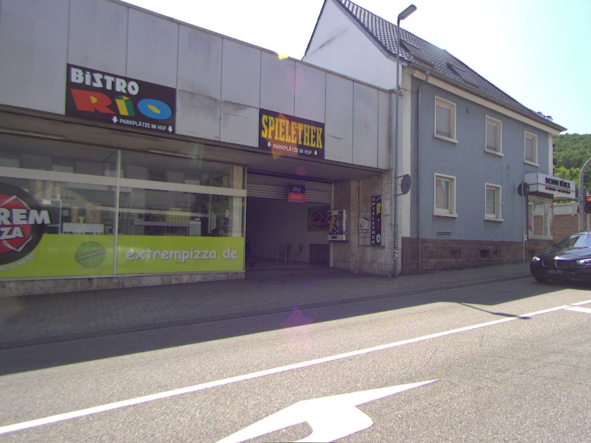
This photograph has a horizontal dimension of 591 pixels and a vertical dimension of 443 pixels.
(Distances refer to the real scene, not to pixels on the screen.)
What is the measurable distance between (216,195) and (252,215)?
26.2 feet

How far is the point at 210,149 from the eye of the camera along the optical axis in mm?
9476

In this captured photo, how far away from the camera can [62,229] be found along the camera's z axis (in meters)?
8.32

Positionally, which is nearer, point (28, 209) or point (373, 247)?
point (28, 209)

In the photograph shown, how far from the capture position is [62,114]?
7192 millimetres

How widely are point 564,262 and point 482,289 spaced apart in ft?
10.7

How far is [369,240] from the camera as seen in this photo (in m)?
12.1

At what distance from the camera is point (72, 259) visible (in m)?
8.32

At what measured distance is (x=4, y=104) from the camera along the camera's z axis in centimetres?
665

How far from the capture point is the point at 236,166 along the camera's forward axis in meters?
10.5

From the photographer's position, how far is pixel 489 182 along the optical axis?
15.0m

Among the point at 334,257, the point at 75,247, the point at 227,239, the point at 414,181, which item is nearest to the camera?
the point at 75,247

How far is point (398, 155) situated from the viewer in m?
11.9

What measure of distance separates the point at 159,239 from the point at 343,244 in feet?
20.3

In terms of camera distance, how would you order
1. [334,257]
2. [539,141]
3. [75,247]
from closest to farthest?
1. [75,247]
2. [334,257]
3. [539,141]

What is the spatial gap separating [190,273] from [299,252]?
7.06 meters

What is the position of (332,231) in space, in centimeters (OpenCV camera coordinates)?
(133, 33, 1280)

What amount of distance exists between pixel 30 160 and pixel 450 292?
1218cm

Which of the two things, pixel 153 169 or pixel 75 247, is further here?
pixel 153 169

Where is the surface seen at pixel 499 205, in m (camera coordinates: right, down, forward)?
(8.79, -0.64, 15.47)

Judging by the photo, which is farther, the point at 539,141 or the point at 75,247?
the point at 539,141

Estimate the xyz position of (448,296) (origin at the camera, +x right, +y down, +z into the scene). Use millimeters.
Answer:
(3567, 1674, 8366)

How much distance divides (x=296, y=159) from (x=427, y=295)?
5.02m
